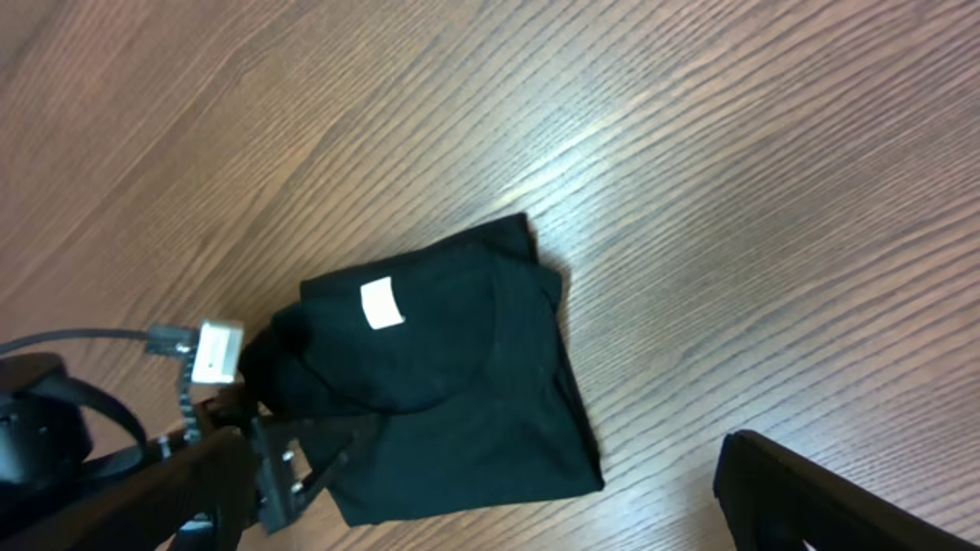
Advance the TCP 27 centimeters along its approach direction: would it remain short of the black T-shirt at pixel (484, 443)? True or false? False
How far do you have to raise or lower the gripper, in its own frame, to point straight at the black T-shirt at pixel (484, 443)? 19.7 centimeters down
